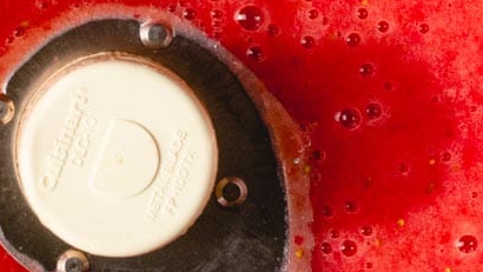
Question: Does the plastic center knob at pixel <117, 154> measure less than 2.4 centimetres from side to side? Yes or no?
Answer: no

